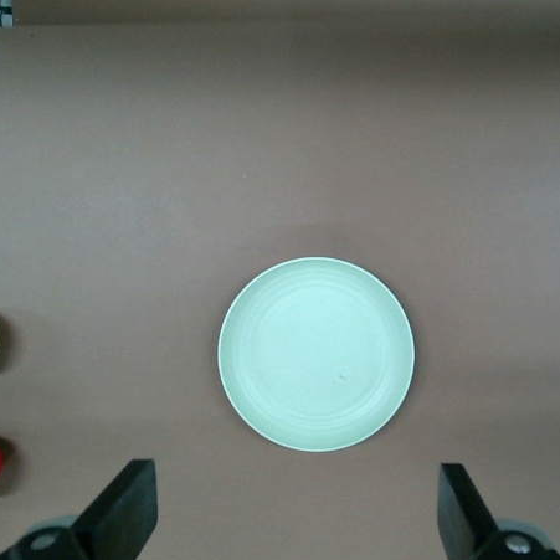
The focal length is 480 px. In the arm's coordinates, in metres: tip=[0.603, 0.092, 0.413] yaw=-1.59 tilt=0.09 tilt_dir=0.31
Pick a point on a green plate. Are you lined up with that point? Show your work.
Green plate: pixel (316, 353)
Going straight down, the gripper lands at: (332, 339)
Error right in the image ≈ -0.020 m
Error up in the image ≈ -0.016 m
Image right, in the arm's axes = (cos(yaw), sin(yaw)) = (cos(-1.59), sin(-1.59)) = (-0.019, -1.000)
Image up, in the arm's axes = (-sin(yaw), cos(yaw)) = (1.000, -0.019)
Move = error right * image right + error up * image up = -0.020 * (-0.019, -1.000) + (-0.016) * (1.000, -0.019) = (-0.016, 0.020) m
New position = tip + move = (0.603, 0.092) + (-0.016, 0.020) = (0.587, 0.112) m
Length of the move = sqrt((-0.016)^2 + 0.020^2) = 0.026 m
Lined up (within 0.02 m)? 0.026 >= 0.02, so no
